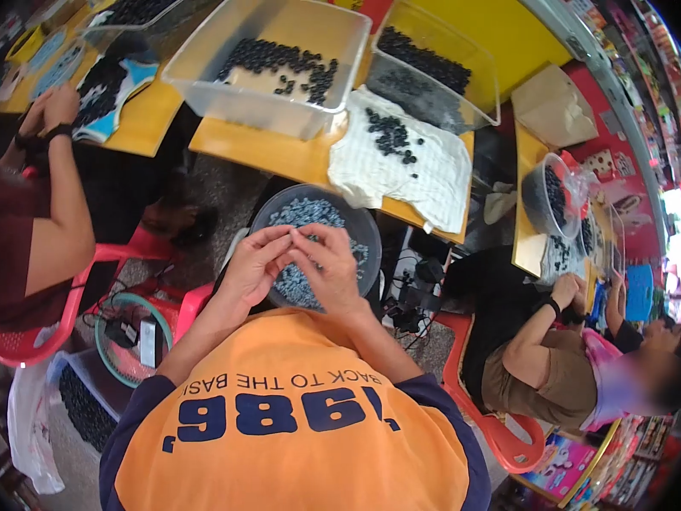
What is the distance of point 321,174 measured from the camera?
45.9cm

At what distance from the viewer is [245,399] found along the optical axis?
211mm

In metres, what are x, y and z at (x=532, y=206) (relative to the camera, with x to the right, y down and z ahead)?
(0.499, -0.125, 0.538)

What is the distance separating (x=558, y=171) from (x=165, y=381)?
1084mm

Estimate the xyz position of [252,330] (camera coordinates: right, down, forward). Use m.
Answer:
(-0.123, 0.106, 0.343)

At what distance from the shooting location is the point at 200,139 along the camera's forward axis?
0.402 meters

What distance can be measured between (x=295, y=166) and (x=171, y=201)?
64.0 centimetres

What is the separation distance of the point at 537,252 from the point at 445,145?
0.387 meters

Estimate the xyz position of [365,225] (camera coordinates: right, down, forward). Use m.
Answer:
(0.048, -0.058, 0.499)

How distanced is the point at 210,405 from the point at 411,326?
0.694 metres

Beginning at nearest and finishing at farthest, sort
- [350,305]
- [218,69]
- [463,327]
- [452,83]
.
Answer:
[350,305] → [218,69] → [452,83] → [463,327]

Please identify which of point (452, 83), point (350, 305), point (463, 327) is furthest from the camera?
point (463, 327)

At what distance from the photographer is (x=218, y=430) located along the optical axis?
6.78 inches

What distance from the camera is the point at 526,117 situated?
23.28 inches

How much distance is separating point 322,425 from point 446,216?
467 millimetres

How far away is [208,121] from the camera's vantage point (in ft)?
1.329

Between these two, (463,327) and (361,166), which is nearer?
(361,166)

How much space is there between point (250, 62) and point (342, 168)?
0.326 meters

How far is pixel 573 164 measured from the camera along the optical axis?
59.1cm

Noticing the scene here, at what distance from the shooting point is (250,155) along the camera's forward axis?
1.404 feet

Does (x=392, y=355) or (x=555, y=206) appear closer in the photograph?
(x=392, y=355)

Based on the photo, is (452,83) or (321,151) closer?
(321,151)

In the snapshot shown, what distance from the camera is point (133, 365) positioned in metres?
0.503
